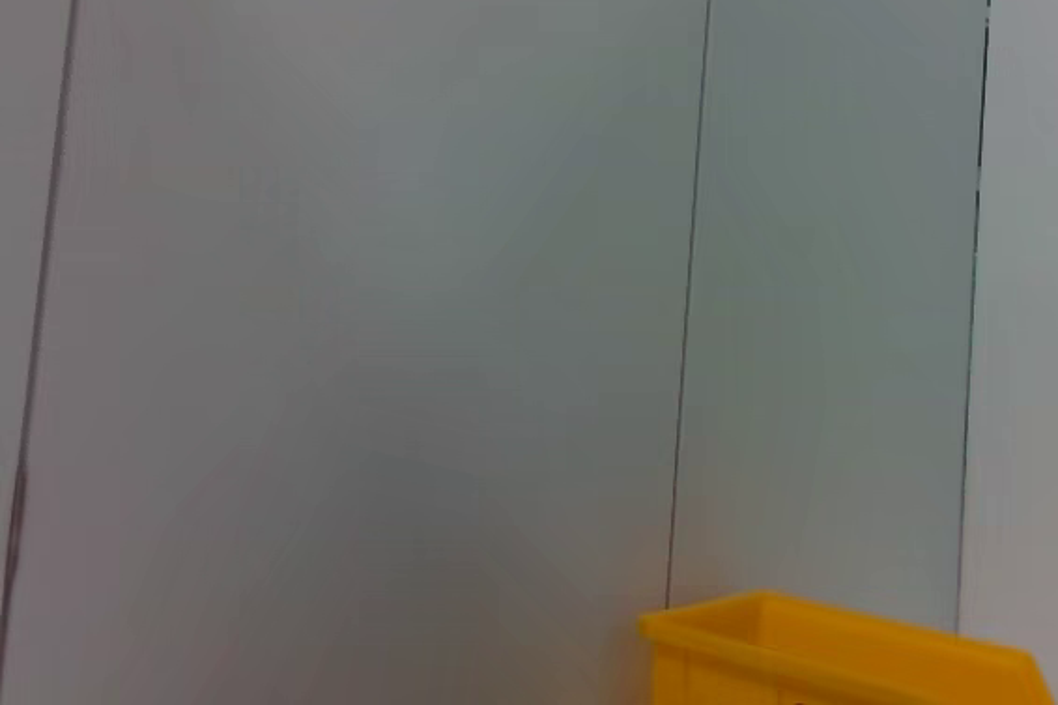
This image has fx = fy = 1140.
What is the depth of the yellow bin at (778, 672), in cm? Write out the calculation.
Real span ~ 21.2 cm
Edge pixels: (655, 648), (1014, 648)
Span in pixels = 1014 - 655 = 359 px
Depth = focal length * real span / span in pixels = 1140 * 21.2 / 359 = 67.3 cm
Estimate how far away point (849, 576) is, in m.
0.906
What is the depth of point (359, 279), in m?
0.577
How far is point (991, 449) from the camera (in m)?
1.035
